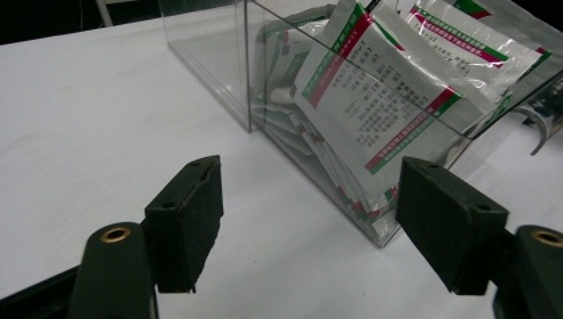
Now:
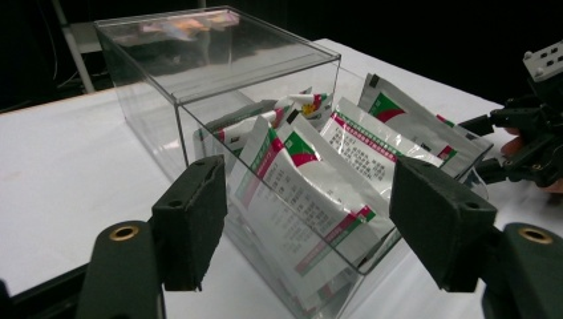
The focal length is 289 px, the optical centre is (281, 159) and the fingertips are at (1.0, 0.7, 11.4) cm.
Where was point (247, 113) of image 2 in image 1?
[309, 19]
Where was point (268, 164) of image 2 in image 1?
[355, 41]
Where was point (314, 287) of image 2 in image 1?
[385, 184]
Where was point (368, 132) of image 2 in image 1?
[452, 28]
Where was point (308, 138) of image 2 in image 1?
[389, 27]
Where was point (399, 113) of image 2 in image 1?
[482, 16]
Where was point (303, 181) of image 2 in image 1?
[395, 54]
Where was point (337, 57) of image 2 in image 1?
out of view
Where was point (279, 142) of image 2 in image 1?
[368, 17]
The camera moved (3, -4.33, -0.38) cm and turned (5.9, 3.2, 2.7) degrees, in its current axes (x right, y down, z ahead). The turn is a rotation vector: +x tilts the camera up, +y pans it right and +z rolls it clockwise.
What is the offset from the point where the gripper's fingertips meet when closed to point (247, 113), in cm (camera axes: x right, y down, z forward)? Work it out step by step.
Same point in image 1: (309, 19)
Lens distortion: small
Corrected for the turn = (309, 19) rotated by (-5.9, -3.2, -2.7) degrees = (286, 54)
Disparity in y = 54 - 113 = -59 px
Pixels from centre = 54 - 159 = -105 px
Depth = (focal length · move down - pixels from centre · move ahead) / disparity = (289 · (-4.33) - (-105) · (-0.38)) / (-59) = (-1251.37 - 39.9) / (-59) = -1291.27 / (-59) = 21.9 cm
Right of the camera = (x - centre x) · depth / focal length = (247 - 281) · 21.9 / 289 = -2.6 cm
Down from the camera = (y - centre y) · depth / focal length = (113 - 159) · 21.9 / 289 = -3.5 cm
From the fingertips = (right, down, depth) - fingertips = (-2.6, -3.5, 21.9) - (1.0, 0.7, 11.4) = (-3.6, -4.2, 10.5) cm
Would closing now pinch that exact spot? no
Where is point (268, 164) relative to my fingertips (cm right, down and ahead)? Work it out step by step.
Same point in image 1: (355, 41)
Lens distortion: small
Corrected for the turn = (355, 41) rotated by (-5.9, -3.2, -2.7) degrees = (331, 73)
Disparity in y = 73 - 164 = -91 px
Pixels from centre = 73 - 159 = -86 px
Depth = (focal length · move down - pixels from centre · move ahead) / disparity = (289 · (-4.33) - (-86) · (-0.38)) / (-91) = (-1251.37 - 32.68) / (-91) = -1284.05 / (-91) = 14.1 cm
Right of the camera = (x - centre x) · depth / focal length = (268 - 281) · 14.1 / 289 = -0.6 cm
Down from the camera = (y - centre y) · depth / focal length = (164 - 159) · 14.1 / 289 = 0.2 cm
From the fingertips = (right, down, depth) - fingertips = (-0.6, 0.2, 14.1) - (1.0, 0.7, 11.4) = (-1.6, -0.5, 2.7) cm
Would closing now pinch that exact spot? no
